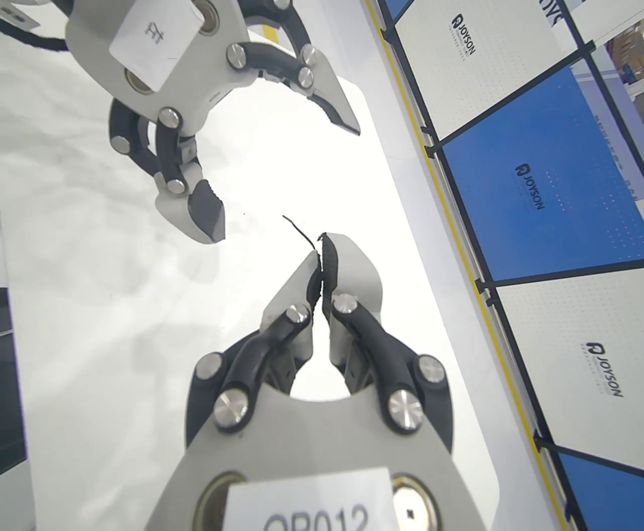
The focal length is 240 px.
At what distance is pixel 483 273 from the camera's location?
2.074 m

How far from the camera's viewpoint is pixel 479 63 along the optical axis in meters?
1.892

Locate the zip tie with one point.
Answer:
(298, 230)

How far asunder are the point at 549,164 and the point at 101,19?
2.425m

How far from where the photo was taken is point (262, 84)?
1.238 ft

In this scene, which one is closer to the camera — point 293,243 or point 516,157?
point 293,243

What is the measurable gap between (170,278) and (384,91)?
243.5cm

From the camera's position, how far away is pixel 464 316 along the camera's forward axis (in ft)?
5.869

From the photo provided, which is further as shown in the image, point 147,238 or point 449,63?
point 449,63

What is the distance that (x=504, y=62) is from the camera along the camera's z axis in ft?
5.809

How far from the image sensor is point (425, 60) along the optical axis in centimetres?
219.3

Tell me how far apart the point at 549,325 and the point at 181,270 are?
2.448 m

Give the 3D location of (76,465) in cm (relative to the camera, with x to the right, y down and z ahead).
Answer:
(-18.6, 15.8, 16.3)

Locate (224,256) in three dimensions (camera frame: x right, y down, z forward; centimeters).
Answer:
(-12.0, 0.3, 27.0)

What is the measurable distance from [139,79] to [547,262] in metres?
2.433

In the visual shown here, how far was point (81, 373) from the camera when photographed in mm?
177

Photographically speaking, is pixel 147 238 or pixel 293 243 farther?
pixel 293 243

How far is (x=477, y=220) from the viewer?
2.071 metres
